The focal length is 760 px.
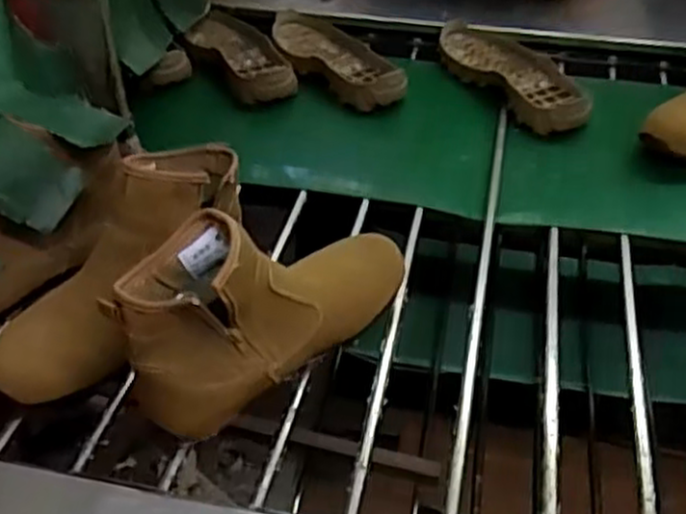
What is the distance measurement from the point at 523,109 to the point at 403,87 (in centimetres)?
15.1

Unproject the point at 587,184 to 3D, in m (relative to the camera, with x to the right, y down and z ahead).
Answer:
(0.276, -0.082, 0.863)

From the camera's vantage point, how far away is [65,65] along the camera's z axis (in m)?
0.913

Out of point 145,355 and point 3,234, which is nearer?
point 145,355

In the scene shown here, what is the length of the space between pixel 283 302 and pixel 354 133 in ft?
1.366

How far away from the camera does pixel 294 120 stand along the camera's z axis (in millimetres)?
964

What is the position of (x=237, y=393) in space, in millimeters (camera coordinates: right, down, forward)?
(-80, 103, 570)

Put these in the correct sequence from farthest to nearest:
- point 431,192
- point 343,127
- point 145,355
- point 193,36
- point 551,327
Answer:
point 193,36, point 343,127, point 431,192, point 551,327, point 145,355

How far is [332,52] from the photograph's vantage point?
1050mm

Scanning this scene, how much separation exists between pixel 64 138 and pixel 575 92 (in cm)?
63.9

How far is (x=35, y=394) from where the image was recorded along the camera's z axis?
22.65 inches

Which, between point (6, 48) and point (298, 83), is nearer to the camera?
point (6, 48)

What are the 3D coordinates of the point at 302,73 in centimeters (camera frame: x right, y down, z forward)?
(-5.5, -24.4, 100.8)

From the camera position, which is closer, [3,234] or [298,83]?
[3,234]

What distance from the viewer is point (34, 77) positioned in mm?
893

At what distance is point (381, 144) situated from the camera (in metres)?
0.930

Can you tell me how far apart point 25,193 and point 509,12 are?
781 millimetres

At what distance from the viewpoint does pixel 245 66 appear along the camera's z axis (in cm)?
100.1

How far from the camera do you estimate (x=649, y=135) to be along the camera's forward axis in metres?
0.855

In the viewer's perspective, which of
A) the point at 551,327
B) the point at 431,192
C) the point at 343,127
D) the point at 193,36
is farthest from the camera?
the point at 193,36

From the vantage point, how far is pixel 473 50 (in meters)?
1.053

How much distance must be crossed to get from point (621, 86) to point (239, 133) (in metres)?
0.499

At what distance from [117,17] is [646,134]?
0.655 m
